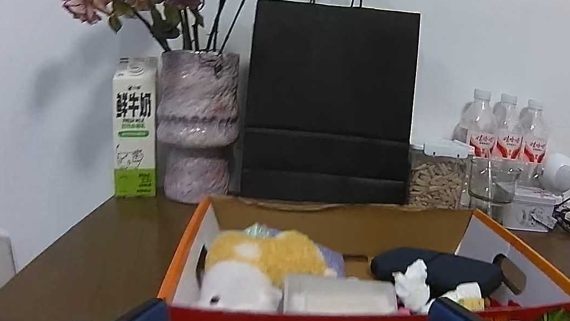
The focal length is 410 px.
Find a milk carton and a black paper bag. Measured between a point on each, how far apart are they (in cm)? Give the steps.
Milk carton: at (134, 136), depth ≈ 62.8 cm
Black paper bag: at (330, 109), depth ≈ 60.7 cm
Gap in the image plane ≈ 32.1 cm
Depth gap = 62.8 − 60.7 = 2.1 cm
Distance = √(gap in the image plane² + depth gap²) = √(32.1² + 2.1²) = 32.2 cm
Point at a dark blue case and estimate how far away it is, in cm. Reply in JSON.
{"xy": [439, 270], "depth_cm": 38.5}
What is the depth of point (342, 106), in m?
0.61
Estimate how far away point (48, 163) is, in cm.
74.0
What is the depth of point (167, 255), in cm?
46.2
